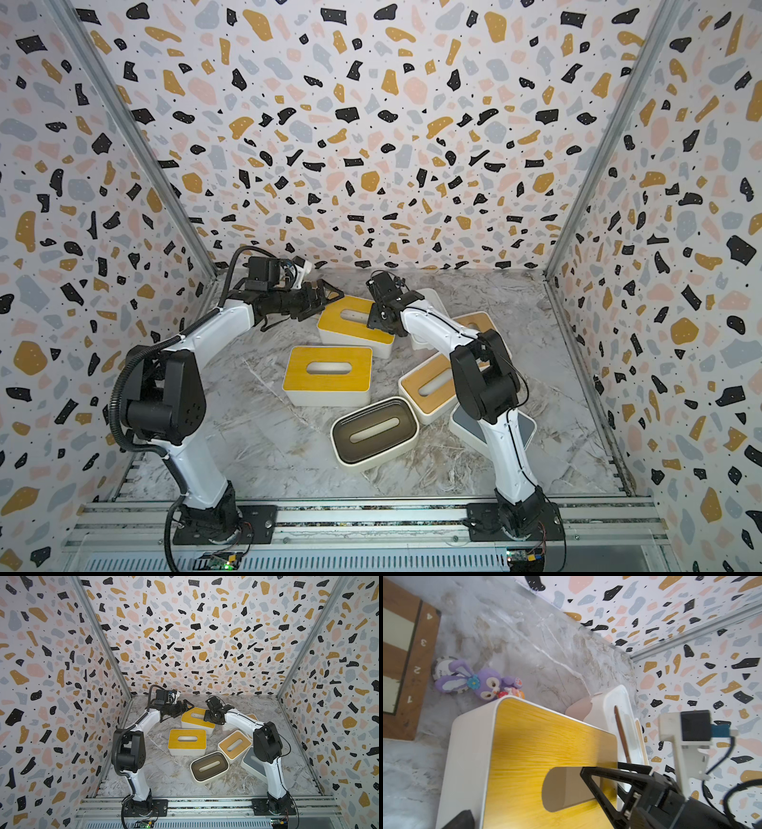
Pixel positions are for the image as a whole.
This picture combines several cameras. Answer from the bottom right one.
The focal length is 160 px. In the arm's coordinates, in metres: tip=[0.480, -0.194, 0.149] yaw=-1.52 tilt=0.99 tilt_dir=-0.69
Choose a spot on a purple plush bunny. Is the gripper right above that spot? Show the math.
Purple plush bunny: pixel (480, 681)
Spot straight below the gripper: (519, 806)
Error right in the image ≈ -0.011 m
Error up in the image ≈ 0.113 m
Image right, in the arm's axes = (cos(yaw), sin(yaw)) = (cos(-1.52), sin(-1.52)) = (0.051, -0.999)
Image up, in the arm's axes = (-sin(yaw), cos(yaw)) = (0.999, 0.051)
Move = error right * image right + error up * image up = -0.011 * (0.051, -0.999) + 0.113 * (0.999, 0.051) = (0.112, 0.017) m
Target = tip + move = (0.480, -0.194) + (0.112, 0.017) = (0.592, -0.177) m
Length of the move = sqrt(0.112^2 + 0.017^2) = 0.113 m
Lined up (within 0.02 m)? 0.113 >= 0.02, so no
